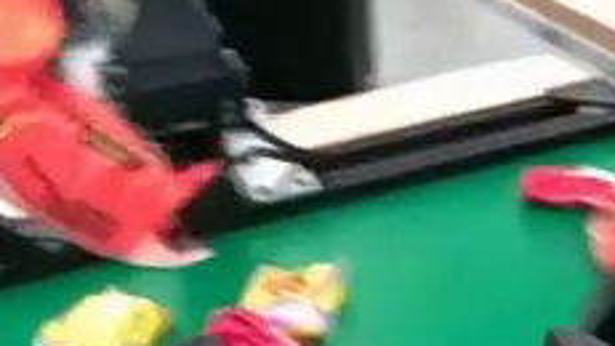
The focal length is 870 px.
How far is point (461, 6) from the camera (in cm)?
348.6
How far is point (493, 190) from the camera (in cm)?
68.0
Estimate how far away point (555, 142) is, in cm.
71.8
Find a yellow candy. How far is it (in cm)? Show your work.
Pixel: (294, 296)
Edges: (240, 302), (342, 302)
Size in the image = 342 - 240 = 102 px
Actual size ~ 6.6 cm
Depth = focal length * actual size / size in the image = 870 * 6.6 / 102 = 56.3 cm
